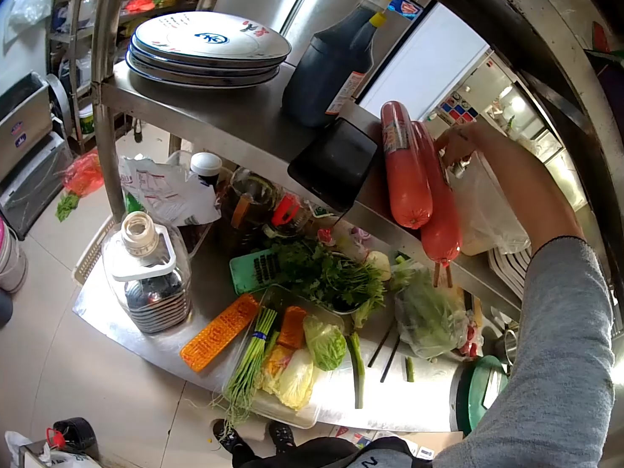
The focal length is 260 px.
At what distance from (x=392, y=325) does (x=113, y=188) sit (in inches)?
33.64

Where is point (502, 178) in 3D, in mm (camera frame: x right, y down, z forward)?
(245, -75, 266)

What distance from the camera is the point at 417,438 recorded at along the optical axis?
137.8cm

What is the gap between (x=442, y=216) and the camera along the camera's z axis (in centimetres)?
31.6

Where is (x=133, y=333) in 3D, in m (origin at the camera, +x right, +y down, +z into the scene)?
(-0.419, 0.227, 0.470)

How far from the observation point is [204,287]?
25.14 inches

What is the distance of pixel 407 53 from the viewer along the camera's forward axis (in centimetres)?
117.8

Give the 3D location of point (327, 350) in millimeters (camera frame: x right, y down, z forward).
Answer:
(34, 267, 554)

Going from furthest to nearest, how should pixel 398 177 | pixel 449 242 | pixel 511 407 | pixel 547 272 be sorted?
pixel 398 177, pixel 449 242, pixel 547 272, pixel 511 407

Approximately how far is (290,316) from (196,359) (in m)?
0.258

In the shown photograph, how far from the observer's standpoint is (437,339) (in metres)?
0.739

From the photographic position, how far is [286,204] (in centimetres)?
60.9

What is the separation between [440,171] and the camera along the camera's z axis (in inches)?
14.53

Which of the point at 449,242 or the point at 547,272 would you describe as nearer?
the point at 547,272

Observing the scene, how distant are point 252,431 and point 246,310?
1166 millimetres

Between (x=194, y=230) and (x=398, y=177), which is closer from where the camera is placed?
(x=398, y=177)

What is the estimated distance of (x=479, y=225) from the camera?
0.314 meters

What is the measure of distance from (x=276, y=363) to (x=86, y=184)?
169.7cm

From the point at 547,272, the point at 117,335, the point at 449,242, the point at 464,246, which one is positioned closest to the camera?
the point at 547,272

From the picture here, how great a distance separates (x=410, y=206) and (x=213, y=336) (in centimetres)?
48.9

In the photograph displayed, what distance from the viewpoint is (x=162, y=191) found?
1.358 feet

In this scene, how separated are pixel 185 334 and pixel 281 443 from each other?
101.2cm
